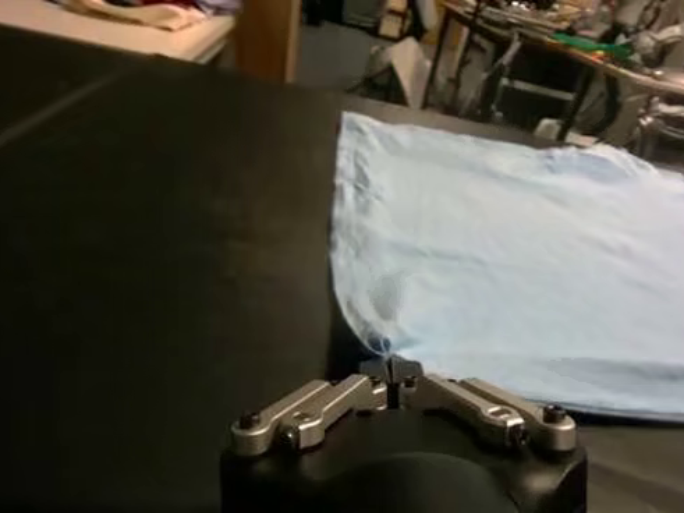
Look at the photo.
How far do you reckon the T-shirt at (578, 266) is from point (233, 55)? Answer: 100.9 cm
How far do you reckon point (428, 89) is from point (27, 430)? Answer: 326.6 cm
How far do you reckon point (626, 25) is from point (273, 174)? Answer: 280.7 cm
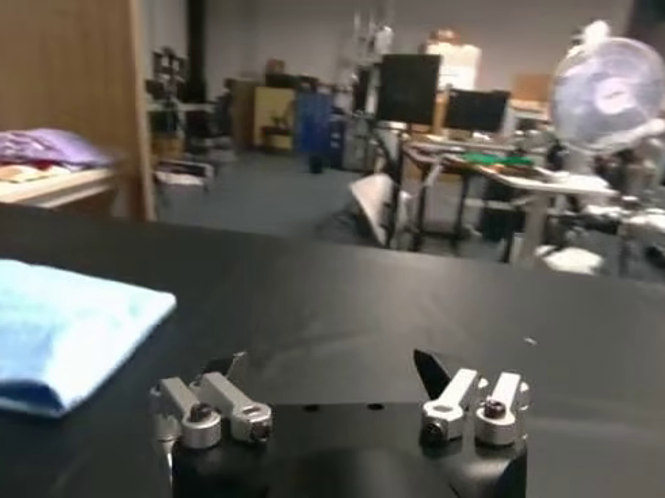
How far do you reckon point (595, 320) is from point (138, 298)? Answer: 49.9 cm
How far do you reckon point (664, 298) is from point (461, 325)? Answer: 32.5 cm
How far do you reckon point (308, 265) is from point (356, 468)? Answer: 48.0 cm
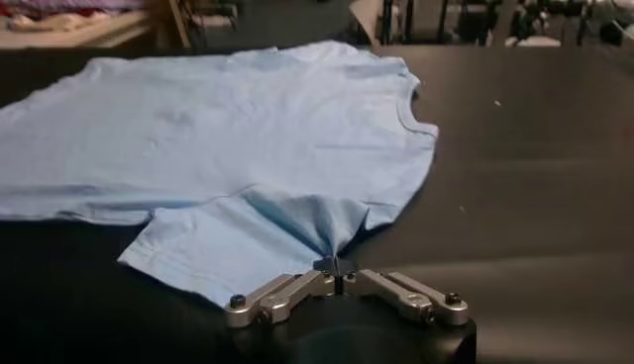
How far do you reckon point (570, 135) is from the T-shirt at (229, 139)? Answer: 38.8 cm
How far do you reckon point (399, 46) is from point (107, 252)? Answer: 55.6 cm
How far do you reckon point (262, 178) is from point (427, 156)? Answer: 17.1 cm
